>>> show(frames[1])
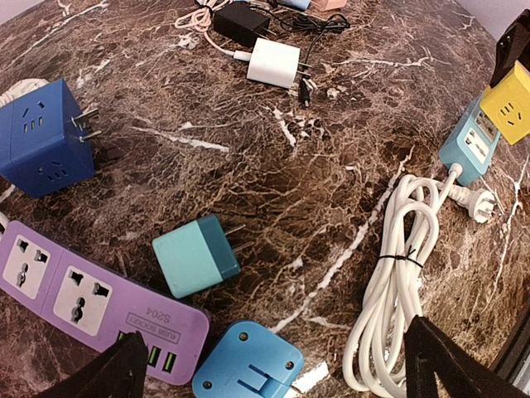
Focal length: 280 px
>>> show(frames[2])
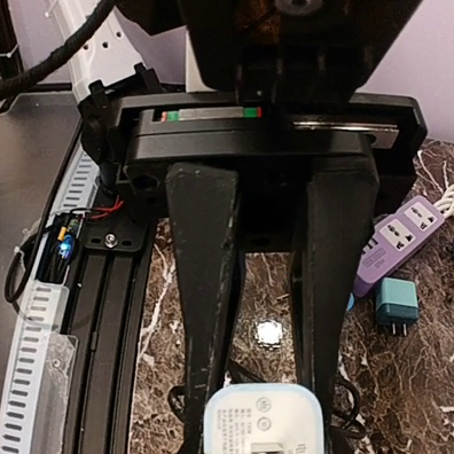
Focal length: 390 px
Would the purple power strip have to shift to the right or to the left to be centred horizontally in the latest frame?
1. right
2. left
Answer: 2.
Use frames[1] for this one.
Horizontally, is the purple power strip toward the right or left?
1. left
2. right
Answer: 1.
